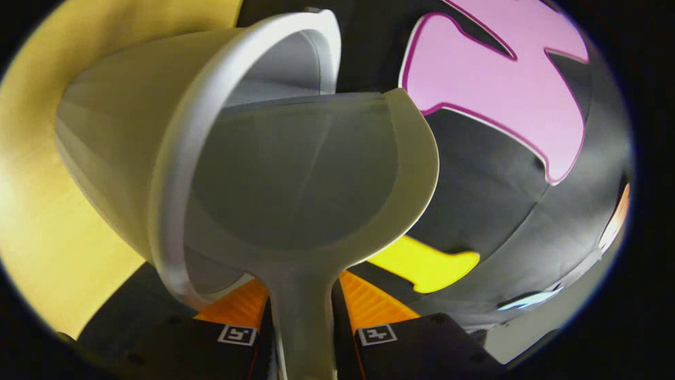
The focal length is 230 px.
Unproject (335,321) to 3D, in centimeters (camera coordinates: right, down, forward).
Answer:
(0.2, 7.9, 9.6)

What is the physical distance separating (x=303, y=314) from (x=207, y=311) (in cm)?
5.1

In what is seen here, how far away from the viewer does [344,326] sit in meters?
0.086

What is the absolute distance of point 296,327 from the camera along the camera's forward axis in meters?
0.093

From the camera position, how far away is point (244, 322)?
81mm

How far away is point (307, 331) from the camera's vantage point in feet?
0.301

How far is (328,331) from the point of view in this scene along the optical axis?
94 millimetres

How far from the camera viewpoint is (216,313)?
82 millimetres

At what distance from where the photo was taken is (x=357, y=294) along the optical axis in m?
0.118

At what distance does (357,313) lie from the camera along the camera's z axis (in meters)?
0.098

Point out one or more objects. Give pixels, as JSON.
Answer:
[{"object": "grey dustpan", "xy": [304, 176]}, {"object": "bin", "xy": [126, 128]}]

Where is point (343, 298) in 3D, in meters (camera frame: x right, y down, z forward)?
(0.006, 0.071, 0.112)
